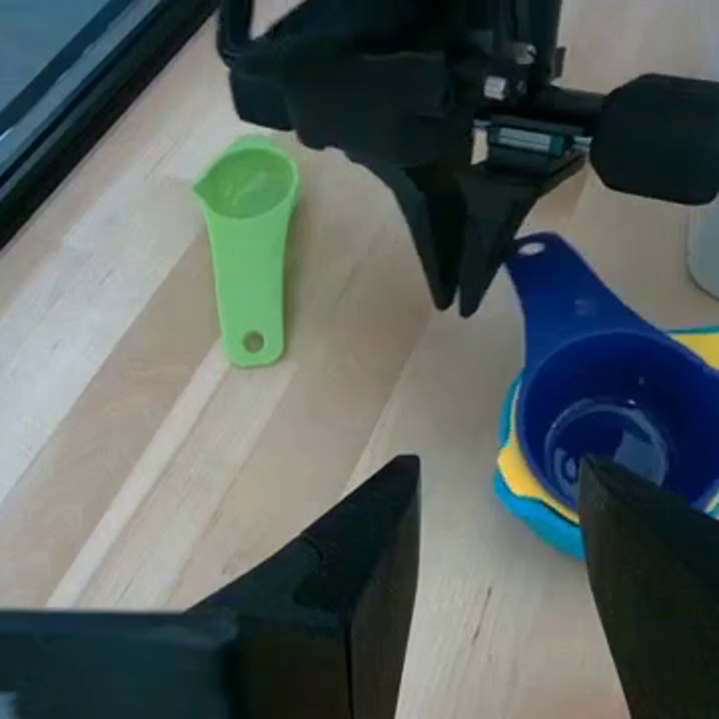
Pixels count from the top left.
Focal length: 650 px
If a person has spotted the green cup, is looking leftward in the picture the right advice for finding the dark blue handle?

no

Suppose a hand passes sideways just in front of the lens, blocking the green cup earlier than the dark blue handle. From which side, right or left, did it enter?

left

